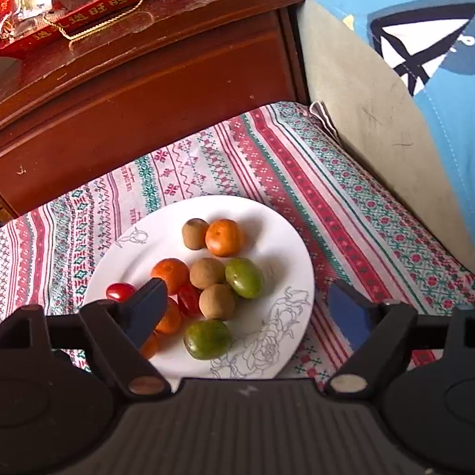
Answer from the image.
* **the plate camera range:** 11.2 in
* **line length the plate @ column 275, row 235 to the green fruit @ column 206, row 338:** 4.2 in
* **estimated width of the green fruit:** 1.3 in
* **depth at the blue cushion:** 5.6 in
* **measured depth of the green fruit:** 8.5 in
